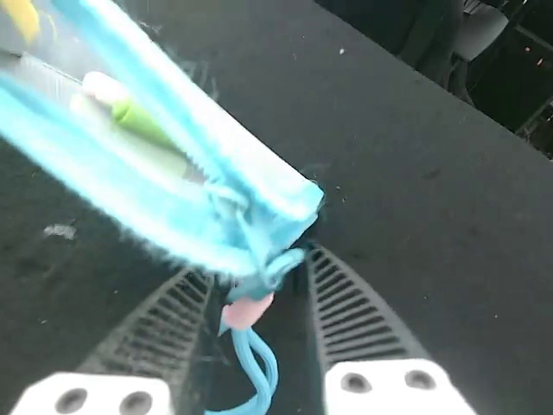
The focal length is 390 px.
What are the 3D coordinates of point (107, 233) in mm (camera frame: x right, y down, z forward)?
(-99, 18, 236)

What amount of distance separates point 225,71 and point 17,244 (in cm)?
21.4

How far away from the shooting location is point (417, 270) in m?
0.26

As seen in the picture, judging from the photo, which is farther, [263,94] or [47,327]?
[263,94]

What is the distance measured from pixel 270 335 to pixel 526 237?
0.21 meters

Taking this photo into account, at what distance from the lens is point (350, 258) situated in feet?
0.85

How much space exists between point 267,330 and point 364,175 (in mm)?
146

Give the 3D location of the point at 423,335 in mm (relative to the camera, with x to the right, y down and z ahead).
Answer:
(91, 79, 238)

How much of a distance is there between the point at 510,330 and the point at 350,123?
0.19 m

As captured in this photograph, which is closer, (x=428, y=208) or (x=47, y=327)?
(x=47, y=327)

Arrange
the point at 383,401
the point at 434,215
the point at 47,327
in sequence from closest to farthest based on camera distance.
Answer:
the point at 383,401, the point at 47,327, the point at 434,215

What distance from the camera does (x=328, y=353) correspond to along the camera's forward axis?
0.09 metres

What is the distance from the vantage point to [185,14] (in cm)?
38.7

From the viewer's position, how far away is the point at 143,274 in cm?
22.5

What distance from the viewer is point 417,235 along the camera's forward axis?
0.917 feet

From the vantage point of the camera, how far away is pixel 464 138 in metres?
0.35

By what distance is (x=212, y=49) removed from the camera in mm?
362

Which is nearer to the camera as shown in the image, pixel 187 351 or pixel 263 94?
pixel 187 351

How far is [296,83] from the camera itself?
1.167 ft

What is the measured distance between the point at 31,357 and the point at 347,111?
0.939 ft

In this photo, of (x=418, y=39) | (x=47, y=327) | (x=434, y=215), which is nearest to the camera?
(x=47, y=327)

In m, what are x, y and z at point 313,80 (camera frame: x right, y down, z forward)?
(0.038, -0.114, 0.362)

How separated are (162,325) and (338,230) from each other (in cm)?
19.0
